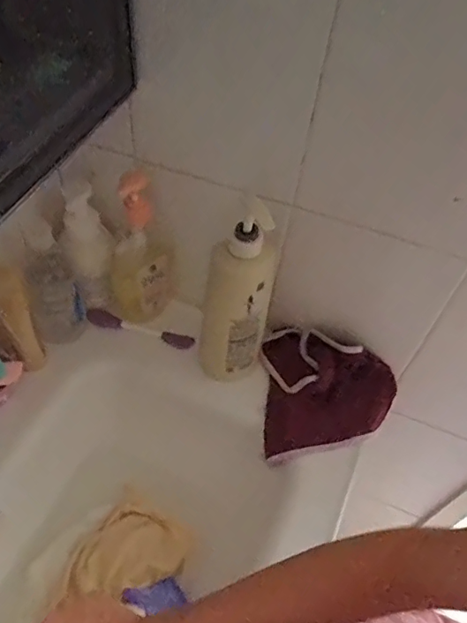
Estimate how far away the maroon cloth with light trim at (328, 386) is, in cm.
68.8
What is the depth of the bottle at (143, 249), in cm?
68.7
